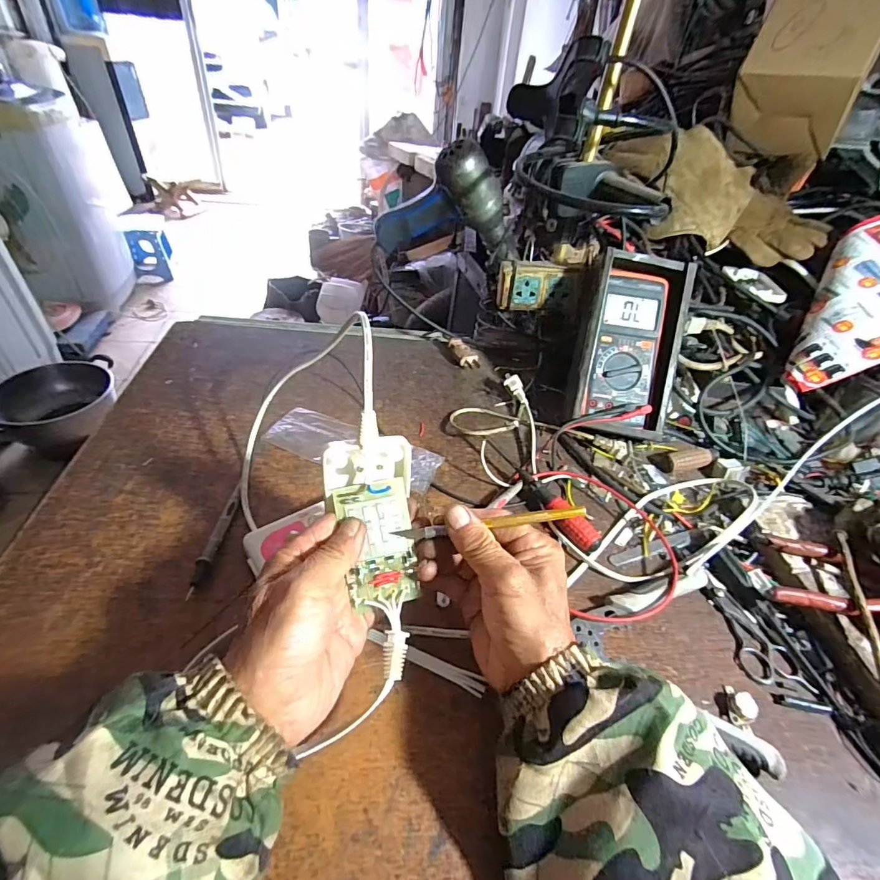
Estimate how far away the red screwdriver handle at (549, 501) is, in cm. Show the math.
Edges: (520, 476), (600, 539)
Actual size ≈ 9.8 cm
Size in the image = √((600 − 520)² + (539 − 476)²) = 102 px
Focal length ≈ 460 px
Distance = focal length × actual size ÷ size in the image = 460 × 9.8 ÷ 102 = 44.2 cm
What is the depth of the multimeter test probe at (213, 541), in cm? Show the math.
Edges: (239, 482), (189, 597)
Actual size ≈ 10.2 cm
Size in the image = √((239 − 189)² + (597 − 482)²) = 125 px
Distance = focal length × actual size ÷ size in the image = 460 × 10.2 ÷ 125 = 37.5 cm
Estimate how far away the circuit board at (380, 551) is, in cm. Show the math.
Edges: (366, 484), (388, 604)
Actual size ≈ 8.5 cm
Size in the image = √((388 − 366)² + (604 − 484)²) = 122 px
Distance = focal length × actual size ÷ size in the image = 460 × 8.5 ÷ 122 = 32.0 cm
